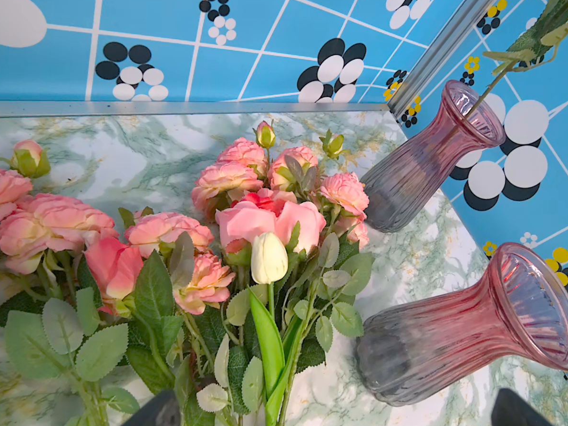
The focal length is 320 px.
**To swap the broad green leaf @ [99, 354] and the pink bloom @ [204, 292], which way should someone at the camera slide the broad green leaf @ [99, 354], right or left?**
Right.

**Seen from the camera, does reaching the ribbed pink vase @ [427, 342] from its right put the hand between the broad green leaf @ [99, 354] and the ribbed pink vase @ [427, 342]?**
No.

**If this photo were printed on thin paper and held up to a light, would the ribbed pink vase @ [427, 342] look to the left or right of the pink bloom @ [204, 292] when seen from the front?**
Right.

